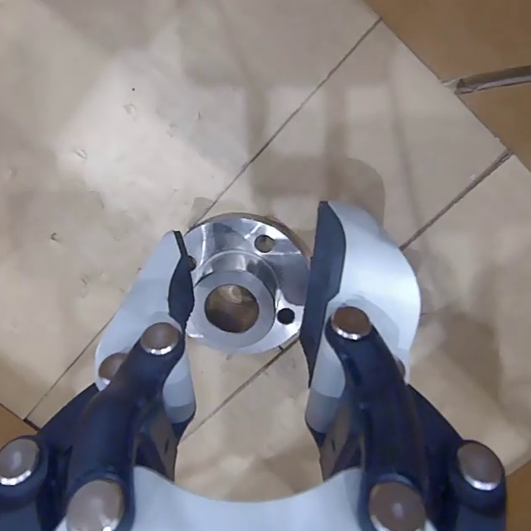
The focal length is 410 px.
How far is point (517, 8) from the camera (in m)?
0.07
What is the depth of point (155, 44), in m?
0.14
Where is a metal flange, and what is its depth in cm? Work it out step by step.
Position in the image: (235, 300)
Opposite edges: (245, 213), (250, 353)
Size in the image = √((250 - 245)² + (353 - 213)²) = 140 px
True size ≈ 5.4 cm
Distance = focal length × true size / size in the image = 410 × 5.4 / 140 = 15.8 cm
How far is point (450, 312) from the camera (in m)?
0.16
